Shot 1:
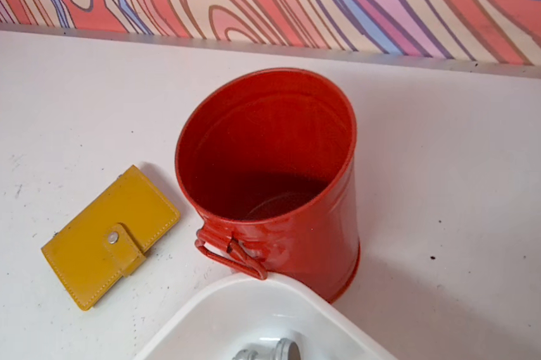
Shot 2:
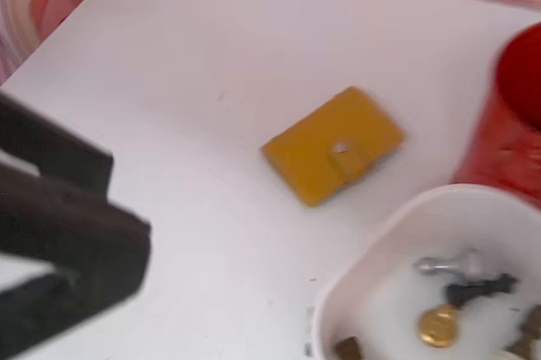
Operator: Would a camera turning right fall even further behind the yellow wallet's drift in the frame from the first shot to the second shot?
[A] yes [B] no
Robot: B
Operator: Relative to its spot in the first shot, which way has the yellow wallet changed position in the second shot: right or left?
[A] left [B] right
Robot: B
